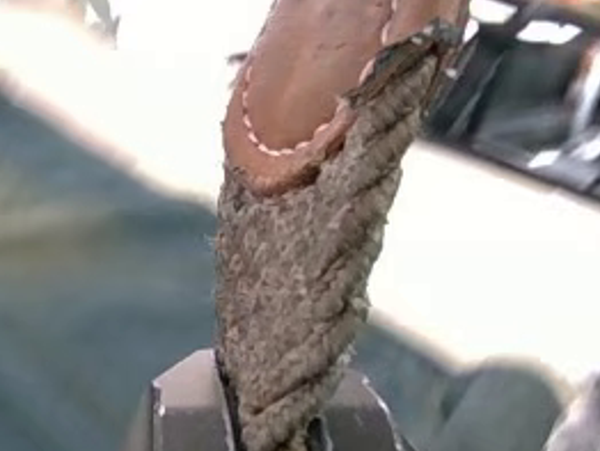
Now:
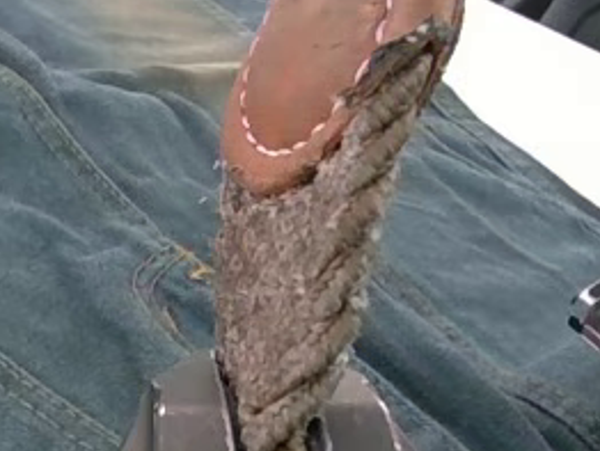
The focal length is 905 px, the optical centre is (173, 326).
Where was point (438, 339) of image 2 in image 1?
out of view
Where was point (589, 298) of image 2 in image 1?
out of view
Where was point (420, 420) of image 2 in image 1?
out of view
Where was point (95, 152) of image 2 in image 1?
out of view
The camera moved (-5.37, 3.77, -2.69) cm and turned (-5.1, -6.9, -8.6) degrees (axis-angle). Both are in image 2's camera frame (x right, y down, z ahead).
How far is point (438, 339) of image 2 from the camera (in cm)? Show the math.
Same point in image 1: out of view, so can't triangulate
Depth by eye ≈ 30.8 cm
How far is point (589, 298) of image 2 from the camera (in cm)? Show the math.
Same point in image 1: out of view, so can't triangulate
Depth by eye ≈ 25.3 cm
